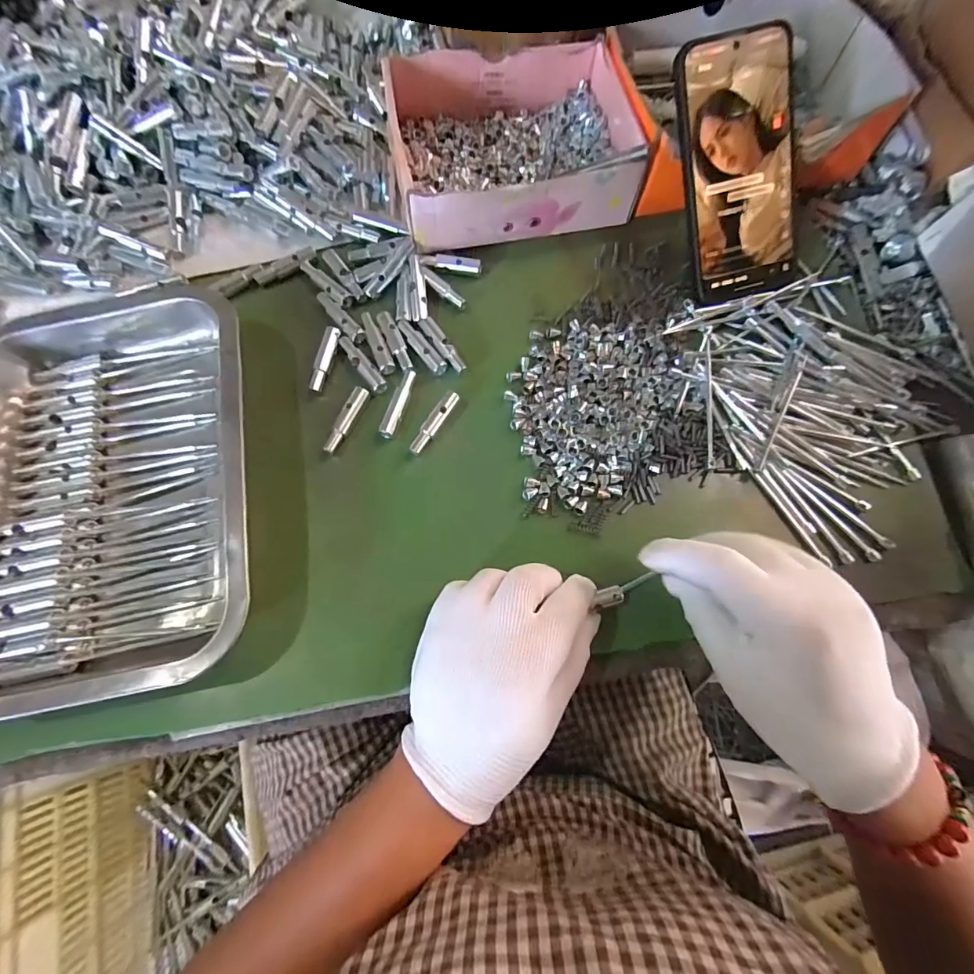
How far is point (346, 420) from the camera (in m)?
0.311
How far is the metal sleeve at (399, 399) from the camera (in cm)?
31.9
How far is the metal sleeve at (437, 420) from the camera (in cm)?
31.5
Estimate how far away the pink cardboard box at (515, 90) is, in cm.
35.1
